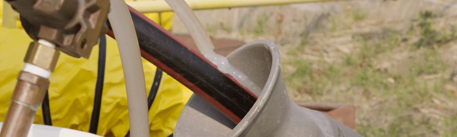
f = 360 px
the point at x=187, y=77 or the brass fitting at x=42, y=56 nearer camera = brass fitting at x=42, y=56
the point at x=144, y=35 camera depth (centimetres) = 51.9
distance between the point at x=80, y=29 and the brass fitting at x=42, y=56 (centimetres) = 4.9
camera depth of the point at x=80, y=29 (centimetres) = 37.3
